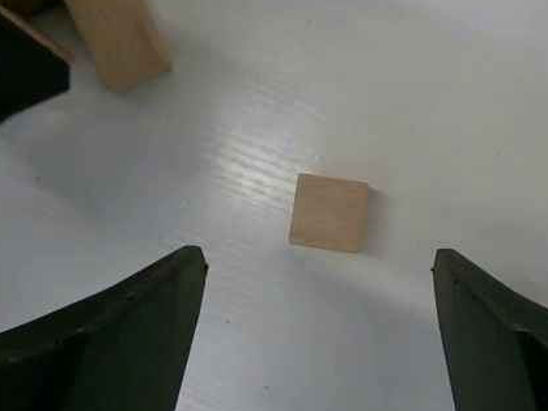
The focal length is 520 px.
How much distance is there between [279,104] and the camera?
24.4 centimetres

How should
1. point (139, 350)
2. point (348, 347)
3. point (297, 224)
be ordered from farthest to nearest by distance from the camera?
point (348, 347), point (297, 224), point (139, 350)

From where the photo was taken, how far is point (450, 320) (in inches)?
4.98

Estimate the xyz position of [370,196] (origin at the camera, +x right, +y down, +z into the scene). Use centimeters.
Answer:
(4.5, -0.4, 23.7)

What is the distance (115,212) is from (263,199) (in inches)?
2.80

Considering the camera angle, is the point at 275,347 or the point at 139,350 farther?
the point at 275,347

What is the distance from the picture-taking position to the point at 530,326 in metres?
0.084

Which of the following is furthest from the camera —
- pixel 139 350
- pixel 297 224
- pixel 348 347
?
pixel 348 347

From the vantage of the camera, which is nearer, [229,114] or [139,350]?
[139,350]

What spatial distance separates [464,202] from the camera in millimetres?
230

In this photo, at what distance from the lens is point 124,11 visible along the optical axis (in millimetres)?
242

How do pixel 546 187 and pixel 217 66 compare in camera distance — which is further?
pixel 217 66

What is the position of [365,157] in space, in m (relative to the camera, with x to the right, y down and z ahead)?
(0.043, -0.022, 0.237)

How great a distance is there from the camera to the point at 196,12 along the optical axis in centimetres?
25.1

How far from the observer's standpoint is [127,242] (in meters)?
0.254

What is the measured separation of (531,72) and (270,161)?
130mm

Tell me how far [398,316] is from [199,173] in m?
0.115

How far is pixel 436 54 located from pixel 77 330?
0.662 feet

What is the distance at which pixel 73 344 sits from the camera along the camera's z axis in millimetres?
84

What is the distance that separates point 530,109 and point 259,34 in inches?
5.23

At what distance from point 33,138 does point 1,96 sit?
72 mm

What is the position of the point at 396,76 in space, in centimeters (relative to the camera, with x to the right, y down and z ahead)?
(5.8, -6.1, 23.6)

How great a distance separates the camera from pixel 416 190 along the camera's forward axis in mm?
233
